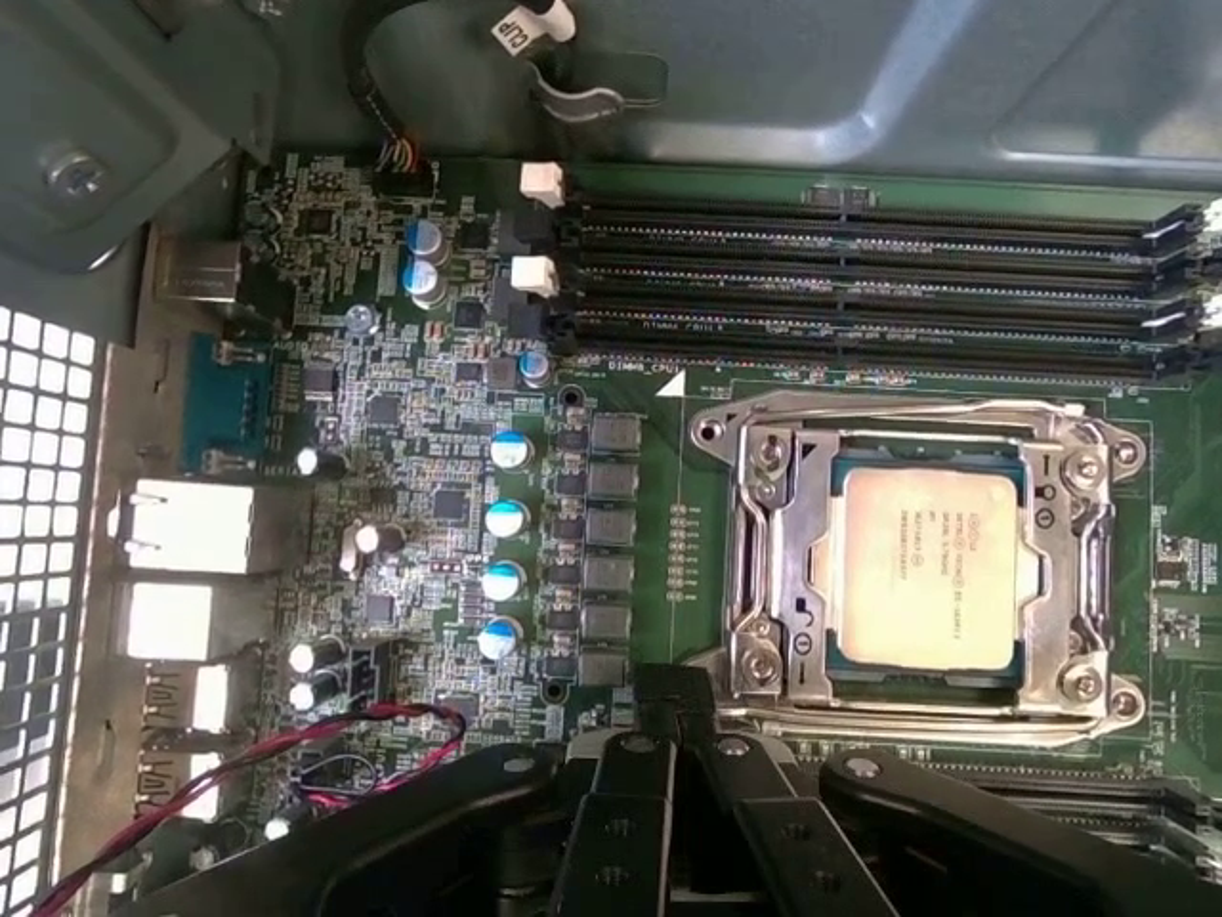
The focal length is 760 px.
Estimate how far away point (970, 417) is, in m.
0.17
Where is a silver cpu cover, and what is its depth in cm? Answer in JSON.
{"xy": [923, 543], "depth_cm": 16.0}
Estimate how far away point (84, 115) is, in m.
0.10
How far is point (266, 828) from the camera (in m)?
0.16
